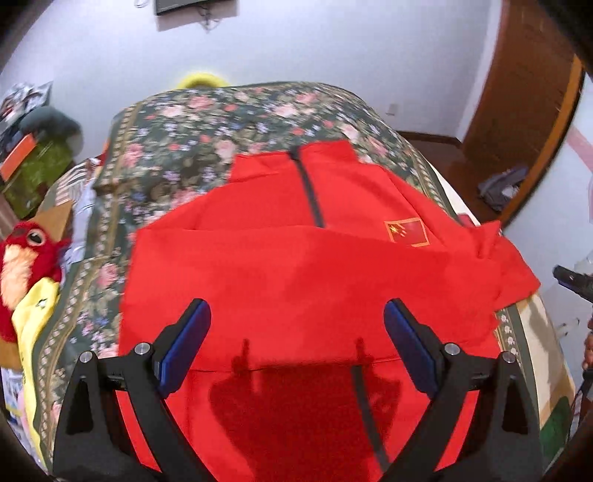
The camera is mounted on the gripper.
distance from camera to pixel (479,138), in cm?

About 133.0cm

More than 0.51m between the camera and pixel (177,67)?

Yes

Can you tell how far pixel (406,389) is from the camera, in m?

About 0.166m

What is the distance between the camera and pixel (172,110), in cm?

About 38.7cm

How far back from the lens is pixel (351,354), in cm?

About 18.7cm

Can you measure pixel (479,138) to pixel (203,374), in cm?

About 223.5cm

